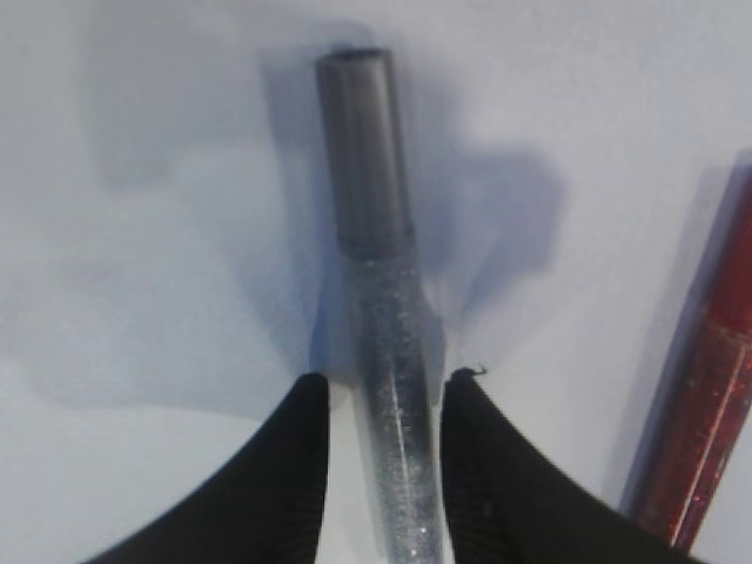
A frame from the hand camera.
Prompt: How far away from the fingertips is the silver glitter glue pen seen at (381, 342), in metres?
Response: 0.017

